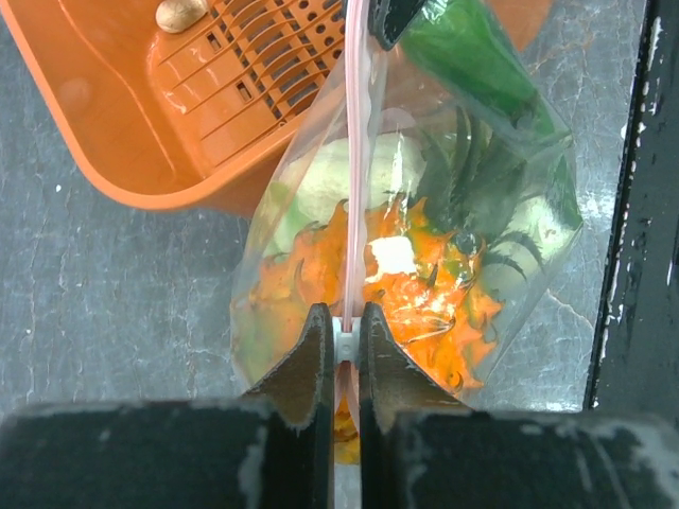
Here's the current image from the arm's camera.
* **range to the orange pineapple at (418, 286):** 166 millimeters
* **shallower of the pink zipper at (357, 159) and the surface at (212, 265):** The pink zipper at (357, 159)
* **the surface at (454, 84) depth from viewpoint:** 173 millimeters
* **depth reading for the surface at (424, 64):** 163 millimeters
* **the surface at (56, 215) z distance from camera:** 506 millimeters
* **true distance the orange pineapple at (418, 286) to the pink zipper at (357, 159):** 56 millimeters
* **depth to the surface at (75, 168):** 506 millimeters
